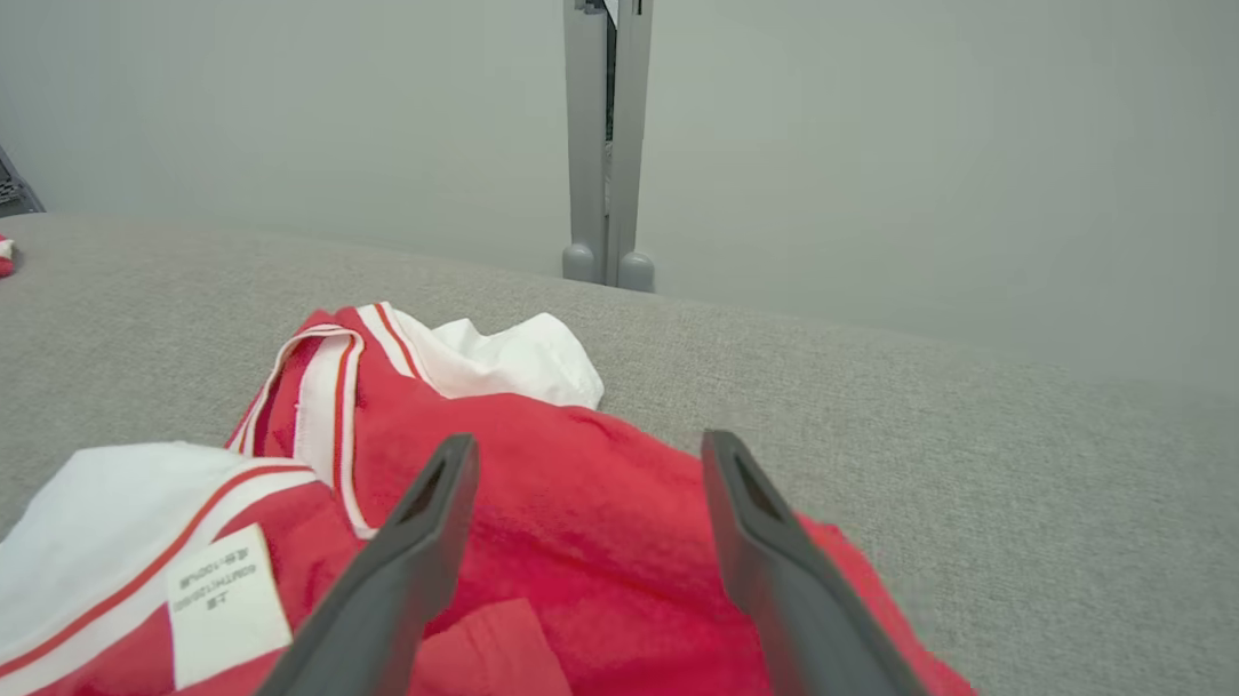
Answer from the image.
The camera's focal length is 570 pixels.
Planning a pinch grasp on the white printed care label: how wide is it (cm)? 2.7 cm
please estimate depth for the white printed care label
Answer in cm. 13.2 cm
